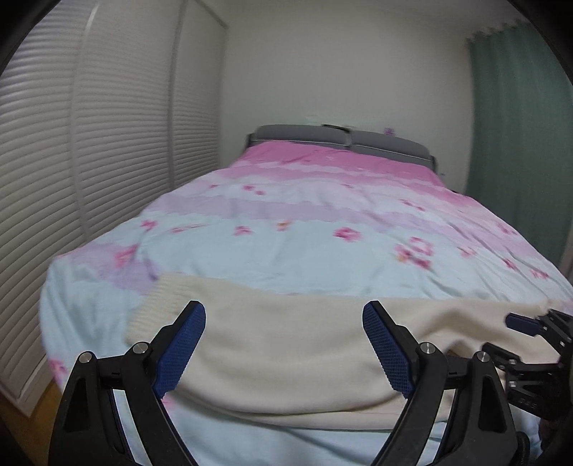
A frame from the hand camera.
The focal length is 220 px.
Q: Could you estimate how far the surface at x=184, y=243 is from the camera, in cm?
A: ~45.2cm
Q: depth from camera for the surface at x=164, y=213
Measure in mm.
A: ~645mm
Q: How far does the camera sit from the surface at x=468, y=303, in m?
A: ~0.288m
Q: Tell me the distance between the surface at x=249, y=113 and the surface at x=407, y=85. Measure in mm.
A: ~1826mm
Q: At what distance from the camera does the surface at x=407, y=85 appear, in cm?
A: ~166.9cm
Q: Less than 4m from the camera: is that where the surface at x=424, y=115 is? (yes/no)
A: yes
